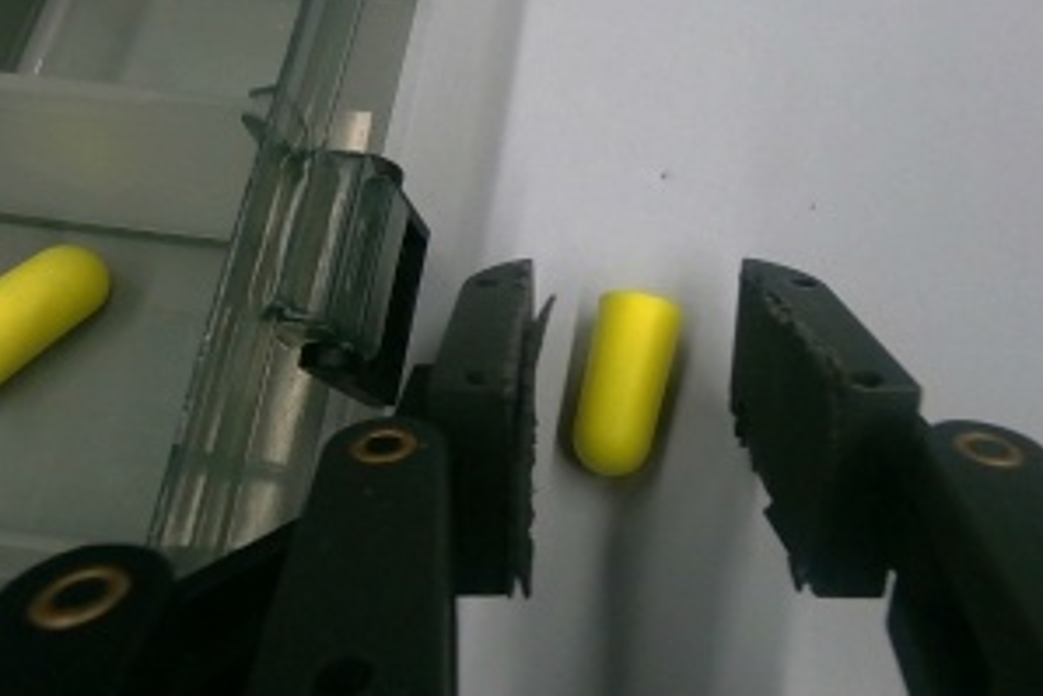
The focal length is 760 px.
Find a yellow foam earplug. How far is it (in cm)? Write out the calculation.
Pixel: (624, 382)
Endpoints: (604, 475), (647, 291)
Size in pixels = sqrt((647 - 604)^2 + (475 - 291)^2) = 189 px
Actual size ≈ 2.6 cm
Distance = focal length * actual size / size in pixels = 760 * 2.6 / 189 = 10.5 cm
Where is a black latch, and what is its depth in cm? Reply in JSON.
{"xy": [355, 320], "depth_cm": 8.7}
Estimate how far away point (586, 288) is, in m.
0.12
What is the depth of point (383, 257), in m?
0.09
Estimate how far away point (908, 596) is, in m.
0.07
